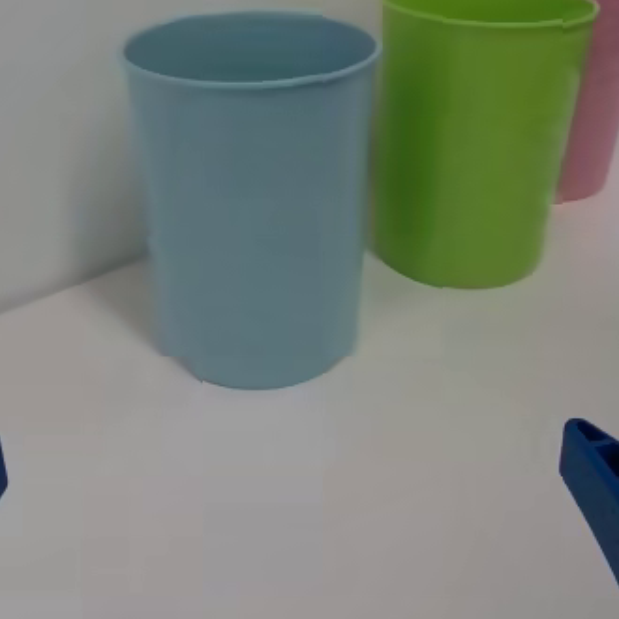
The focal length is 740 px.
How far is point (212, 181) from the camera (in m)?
0.425
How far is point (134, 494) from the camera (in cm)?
43.6
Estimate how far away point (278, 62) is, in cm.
53.9
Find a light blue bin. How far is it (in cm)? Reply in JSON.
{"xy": [252, 199], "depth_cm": 43.1}
